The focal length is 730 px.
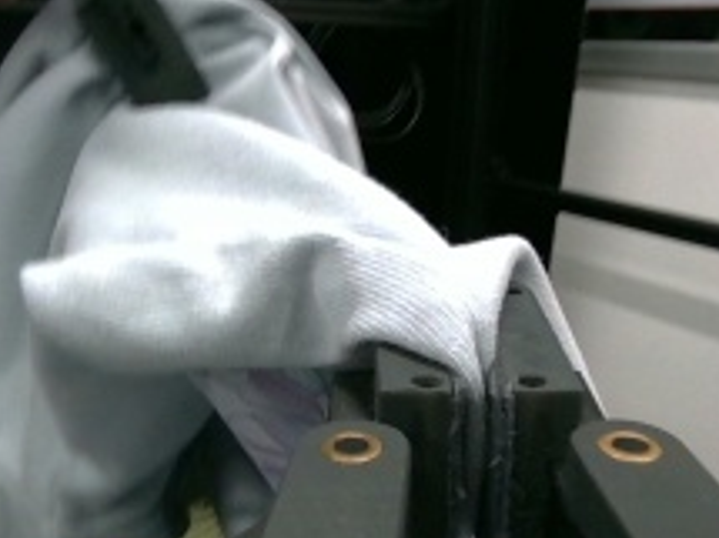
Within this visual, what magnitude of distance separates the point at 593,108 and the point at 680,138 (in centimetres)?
19.9

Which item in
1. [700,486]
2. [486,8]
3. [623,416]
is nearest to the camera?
[700,486]

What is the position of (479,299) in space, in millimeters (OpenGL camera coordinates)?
(15, -4, -91)

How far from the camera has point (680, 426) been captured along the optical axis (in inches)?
59.57

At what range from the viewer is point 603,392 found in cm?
164.3

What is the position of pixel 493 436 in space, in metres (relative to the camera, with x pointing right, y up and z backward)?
(0.015, -0.019, -0.082)

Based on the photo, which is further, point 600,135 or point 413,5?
point 600,135

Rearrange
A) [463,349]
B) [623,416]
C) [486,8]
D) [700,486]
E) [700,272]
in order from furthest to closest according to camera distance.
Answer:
[623,416] → [700,272] → [486,8] → [463,349] → [700,486]

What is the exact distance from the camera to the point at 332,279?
94 mm

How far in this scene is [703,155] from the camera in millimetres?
1360

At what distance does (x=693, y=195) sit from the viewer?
138.7 centimetres

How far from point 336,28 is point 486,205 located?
0.457m

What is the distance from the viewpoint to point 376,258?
93mm

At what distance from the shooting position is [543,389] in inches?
3.07

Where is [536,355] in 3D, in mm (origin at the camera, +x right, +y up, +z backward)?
(21, -10, -85)

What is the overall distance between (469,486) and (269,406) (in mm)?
38

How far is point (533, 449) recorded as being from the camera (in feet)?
0.257

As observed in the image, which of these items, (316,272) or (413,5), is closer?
(316,272)

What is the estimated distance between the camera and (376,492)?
0.205ft

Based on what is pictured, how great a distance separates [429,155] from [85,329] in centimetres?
144.3

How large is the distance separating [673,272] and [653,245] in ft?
0.229

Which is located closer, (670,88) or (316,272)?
(316,272)

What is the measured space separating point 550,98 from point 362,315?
1.421m
